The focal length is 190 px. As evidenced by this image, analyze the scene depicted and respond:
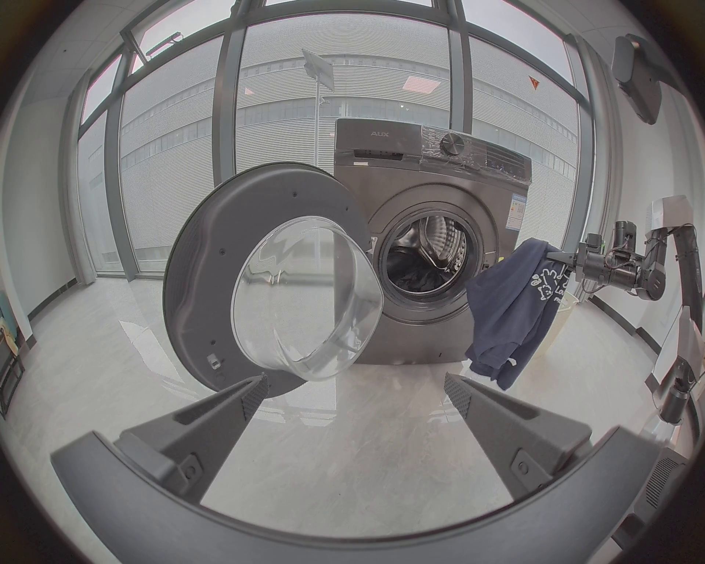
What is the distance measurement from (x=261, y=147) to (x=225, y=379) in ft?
4.352

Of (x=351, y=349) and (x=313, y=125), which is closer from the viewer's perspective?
(x=351, y=349)

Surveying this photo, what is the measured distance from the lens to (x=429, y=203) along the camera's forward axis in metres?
0.472

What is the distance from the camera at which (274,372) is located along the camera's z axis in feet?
1.047

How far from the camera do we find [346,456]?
0.433 meters

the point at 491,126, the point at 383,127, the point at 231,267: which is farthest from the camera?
the point at 491,126

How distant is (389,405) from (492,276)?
0.533 metres

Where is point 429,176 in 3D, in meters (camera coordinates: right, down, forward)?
(0.195, -0.266, 0.430)

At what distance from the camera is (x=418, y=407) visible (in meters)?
0.583

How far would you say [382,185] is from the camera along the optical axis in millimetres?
449

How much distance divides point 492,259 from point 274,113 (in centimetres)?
142.1

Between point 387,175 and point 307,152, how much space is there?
884mm

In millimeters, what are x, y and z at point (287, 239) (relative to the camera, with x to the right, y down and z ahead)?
(-93, -60, 262)

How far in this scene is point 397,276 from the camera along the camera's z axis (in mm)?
823

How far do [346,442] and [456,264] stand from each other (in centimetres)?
73.9

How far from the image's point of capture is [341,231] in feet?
1.187

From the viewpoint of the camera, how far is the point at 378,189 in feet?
1.490

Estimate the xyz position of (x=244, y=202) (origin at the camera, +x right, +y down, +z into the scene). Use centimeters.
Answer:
(-12.9, -9.4, 20.0)

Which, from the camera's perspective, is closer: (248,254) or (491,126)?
(248,254)

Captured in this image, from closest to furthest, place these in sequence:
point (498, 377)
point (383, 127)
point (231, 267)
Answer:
point (231, 267) → point (383, 127) → point (498, 377)

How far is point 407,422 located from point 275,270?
0.632 metres

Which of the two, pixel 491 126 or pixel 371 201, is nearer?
pixel 371 201

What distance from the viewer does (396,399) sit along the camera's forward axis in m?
0.615
